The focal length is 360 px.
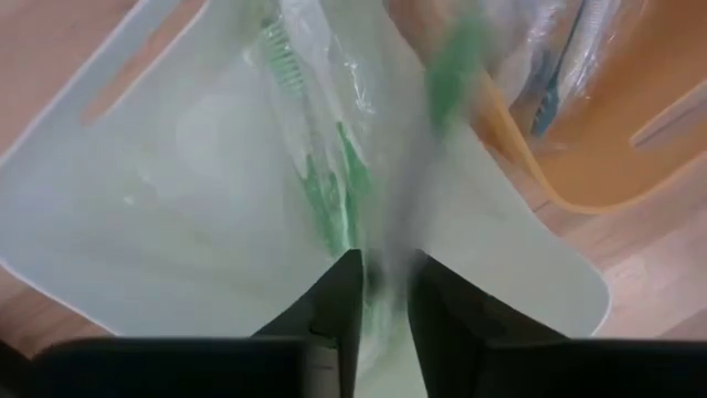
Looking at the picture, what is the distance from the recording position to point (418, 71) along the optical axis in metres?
0.174

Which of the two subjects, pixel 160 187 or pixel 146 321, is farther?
pixel 146 321

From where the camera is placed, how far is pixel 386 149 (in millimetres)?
174

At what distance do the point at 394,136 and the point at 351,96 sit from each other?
28 millimetres

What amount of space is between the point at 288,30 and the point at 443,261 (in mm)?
154

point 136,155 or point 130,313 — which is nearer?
point 136,155

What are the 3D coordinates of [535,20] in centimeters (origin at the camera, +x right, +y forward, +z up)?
(9.2, 18.2, 9.4)

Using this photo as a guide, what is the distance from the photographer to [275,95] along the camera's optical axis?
0.169 meters

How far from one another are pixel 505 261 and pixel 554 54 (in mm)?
124

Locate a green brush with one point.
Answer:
[455,60]

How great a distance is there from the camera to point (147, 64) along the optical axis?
0.159 meters

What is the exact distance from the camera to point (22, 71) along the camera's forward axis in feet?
0.502

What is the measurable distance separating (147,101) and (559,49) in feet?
0.690

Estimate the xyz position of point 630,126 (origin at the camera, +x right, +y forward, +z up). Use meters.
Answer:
(0.166, 0.214, 0.046)

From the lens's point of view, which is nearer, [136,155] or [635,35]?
[136,155]

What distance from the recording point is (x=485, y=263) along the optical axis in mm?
227

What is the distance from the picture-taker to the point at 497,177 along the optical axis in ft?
0.694

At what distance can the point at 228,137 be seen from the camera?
172 millimetres
